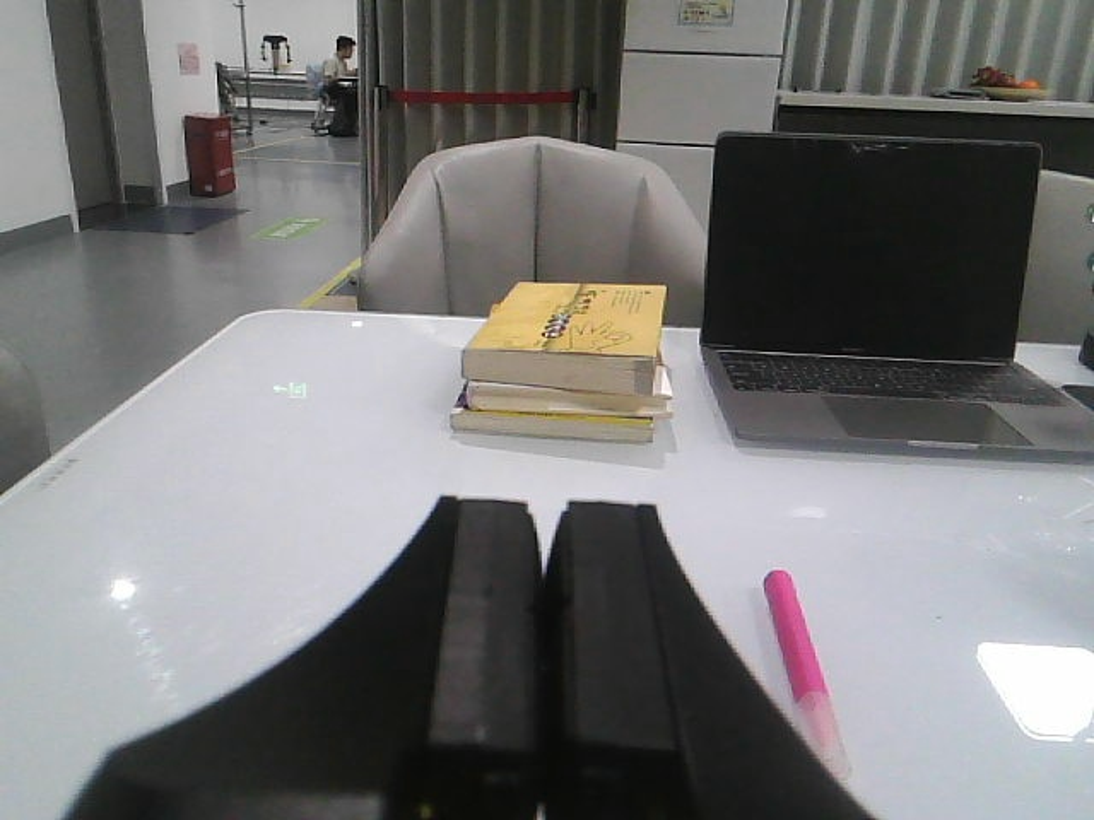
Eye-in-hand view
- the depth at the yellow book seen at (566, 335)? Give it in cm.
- 65.8cm.
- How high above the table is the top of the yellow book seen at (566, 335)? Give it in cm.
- 6.8cm.
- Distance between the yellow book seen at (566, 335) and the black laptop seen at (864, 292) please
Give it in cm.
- 32.8cm.
